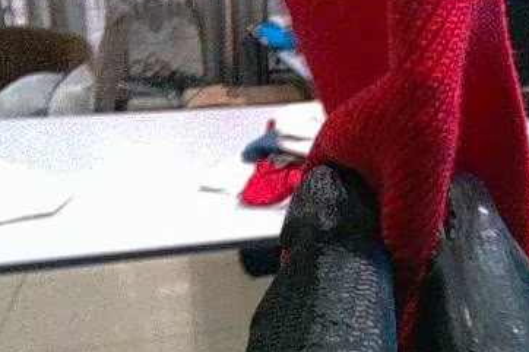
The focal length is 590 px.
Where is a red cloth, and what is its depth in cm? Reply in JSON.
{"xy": [398, 10], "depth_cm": 6.8}
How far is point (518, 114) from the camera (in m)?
0.088
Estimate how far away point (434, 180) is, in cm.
6.5
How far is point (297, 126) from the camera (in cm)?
107.4
